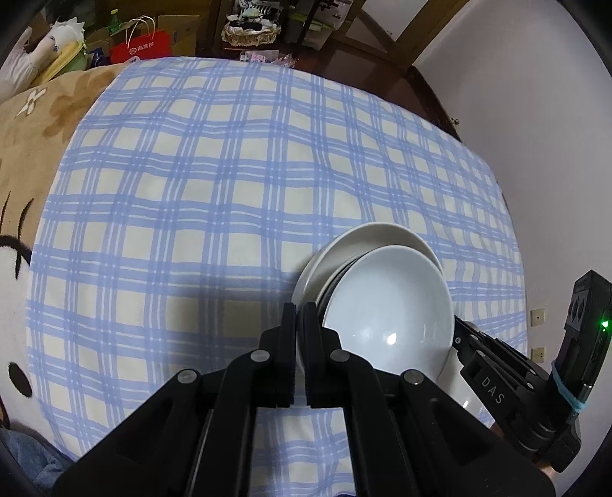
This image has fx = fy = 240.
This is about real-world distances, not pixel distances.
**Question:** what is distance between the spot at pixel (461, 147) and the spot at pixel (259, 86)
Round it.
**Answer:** My estimate is 17 in.

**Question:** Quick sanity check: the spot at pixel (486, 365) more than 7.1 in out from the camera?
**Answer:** No.

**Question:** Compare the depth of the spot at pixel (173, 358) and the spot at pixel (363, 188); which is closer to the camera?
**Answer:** The spot at pixel (173, 358) is nearer.

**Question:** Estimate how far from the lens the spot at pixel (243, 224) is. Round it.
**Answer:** Roughly 8 in from the viewpoint.

